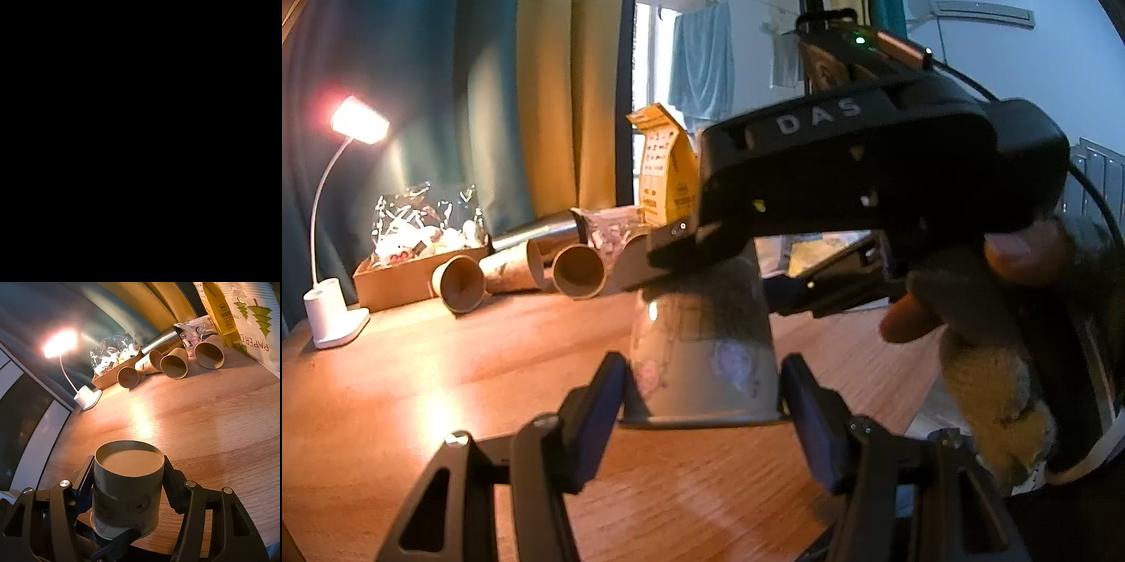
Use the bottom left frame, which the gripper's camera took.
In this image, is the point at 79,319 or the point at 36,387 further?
the point at 36,387

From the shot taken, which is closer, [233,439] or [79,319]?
[233,439]

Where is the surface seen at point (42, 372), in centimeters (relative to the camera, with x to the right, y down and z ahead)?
(-54.1, -28.3, 55.7)

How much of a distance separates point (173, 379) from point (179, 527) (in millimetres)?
325

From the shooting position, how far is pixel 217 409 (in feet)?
0.672

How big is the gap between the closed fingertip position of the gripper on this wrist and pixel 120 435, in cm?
19.5

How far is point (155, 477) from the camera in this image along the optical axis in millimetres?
83

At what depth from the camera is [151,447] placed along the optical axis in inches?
4.40

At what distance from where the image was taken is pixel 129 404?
0.383 m

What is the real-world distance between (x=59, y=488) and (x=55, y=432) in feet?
2.137

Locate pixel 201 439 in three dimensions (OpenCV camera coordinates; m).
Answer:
(0.099, 0.028, 0.196)

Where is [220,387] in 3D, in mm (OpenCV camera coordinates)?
(163, -70, 226)

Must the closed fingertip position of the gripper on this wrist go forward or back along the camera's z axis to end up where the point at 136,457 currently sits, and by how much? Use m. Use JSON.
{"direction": "back", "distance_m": 0.028}

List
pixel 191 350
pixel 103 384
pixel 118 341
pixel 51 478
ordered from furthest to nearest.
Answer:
pixel 103 384
pixel 118 341
pixel 51 478
pixel 191 350

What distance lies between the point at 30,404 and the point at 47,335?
35.2cm

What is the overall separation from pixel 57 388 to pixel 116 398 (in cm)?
44.4

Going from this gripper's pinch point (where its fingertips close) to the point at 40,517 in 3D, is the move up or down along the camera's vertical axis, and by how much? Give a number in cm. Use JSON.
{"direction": "down", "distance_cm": 2.1}

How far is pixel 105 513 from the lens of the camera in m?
0.081

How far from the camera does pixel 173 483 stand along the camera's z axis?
3.15 inches

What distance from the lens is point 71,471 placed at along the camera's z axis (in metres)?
0.348

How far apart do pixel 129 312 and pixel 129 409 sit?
1.134 feet

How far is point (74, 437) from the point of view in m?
0.469

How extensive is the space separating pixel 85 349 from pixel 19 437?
0.518 metres

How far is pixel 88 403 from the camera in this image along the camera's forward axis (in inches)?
21.63

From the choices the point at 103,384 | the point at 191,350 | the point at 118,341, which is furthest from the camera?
the point at 103,384

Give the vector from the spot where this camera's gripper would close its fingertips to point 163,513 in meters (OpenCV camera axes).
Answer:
(0.049, 0.094, 0.027)
